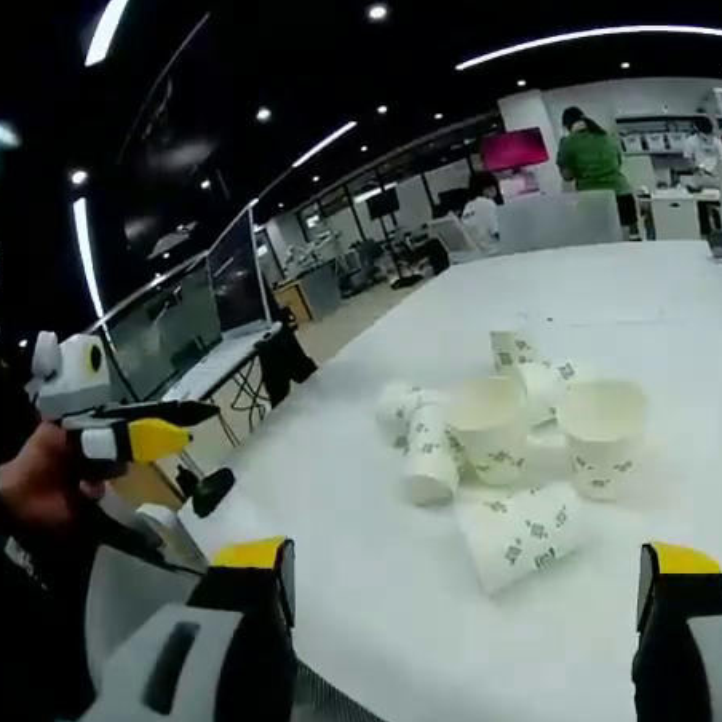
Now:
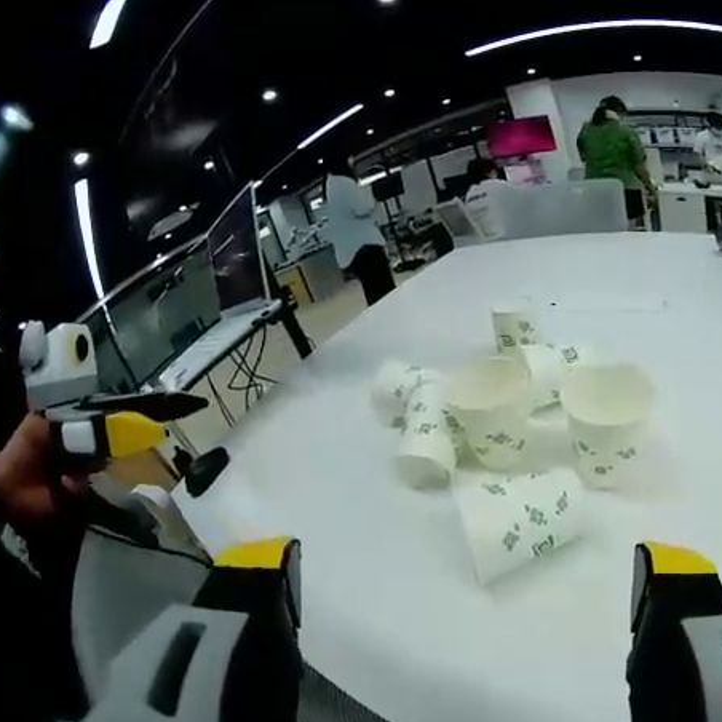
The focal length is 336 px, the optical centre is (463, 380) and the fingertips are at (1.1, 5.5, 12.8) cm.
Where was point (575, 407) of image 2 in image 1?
[571, 425]
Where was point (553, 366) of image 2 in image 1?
[550, 384]
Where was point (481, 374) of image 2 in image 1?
[480, 394]
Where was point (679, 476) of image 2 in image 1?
[676, 485]
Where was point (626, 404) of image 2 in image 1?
[622, 420]
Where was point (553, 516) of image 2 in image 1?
[553, 529]
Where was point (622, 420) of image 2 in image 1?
[618, 436]
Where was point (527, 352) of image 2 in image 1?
[524, 370]
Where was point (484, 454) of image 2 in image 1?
[485, 471]
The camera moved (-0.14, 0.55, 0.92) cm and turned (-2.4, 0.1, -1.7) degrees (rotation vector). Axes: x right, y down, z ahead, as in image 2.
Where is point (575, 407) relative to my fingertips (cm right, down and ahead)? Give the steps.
Same point in image 1: (571, 425)
Lens distortion: small
With the camera's turn undone = (571, 425) rotated by (2.4, -0.1, 1.7) degrees = (569, 414)
Disparity in y = 414 - 407 = 7 px, too small to triangulate
Depth by eye ≈ 23.0 cm
Right of the camera ≈ 8.0 cm
Down from the camera ≈ 1.9 cm
Offset = (right, down, depth) - fingertips = (8.0, 1.9, 23.0) - (1.1, 5.5, 12.8) = (6.9, -3.6, 10.2) cm
Between the fingers? no
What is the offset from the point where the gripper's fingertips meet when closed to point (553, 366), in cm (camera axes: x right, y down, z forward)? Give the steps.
Same point in image 1: (550, 384)
Lens distortion: small
With the camera's turn undone = (550, 384) rotated by (2.4, -0.1, 1.7) degrees = (549, 372)
Disparity in y = 372 - 366 = 6 px, too small to triangulate
Depth by eye ≈ 32.4 cm
Right of the camera ≈ 8.9 cm
Down from the camera ≈ -1.4 cm
Offset = (right, down, depth) - fingertips = (8.9, -1.4, 32.4) - (1.1, 5.5, 12.8) = (7.8, -6.9, 19.6) cm
Between the fingers? no
